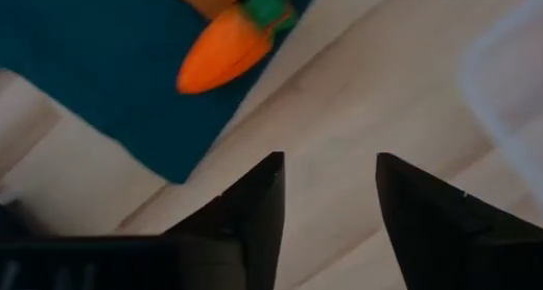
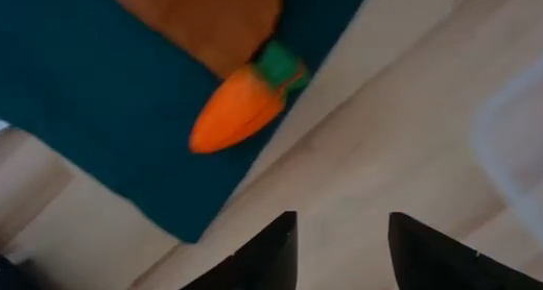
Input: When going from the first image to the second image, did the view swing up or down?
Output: up
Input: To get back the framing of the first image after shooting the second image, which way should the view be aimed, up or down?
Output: down
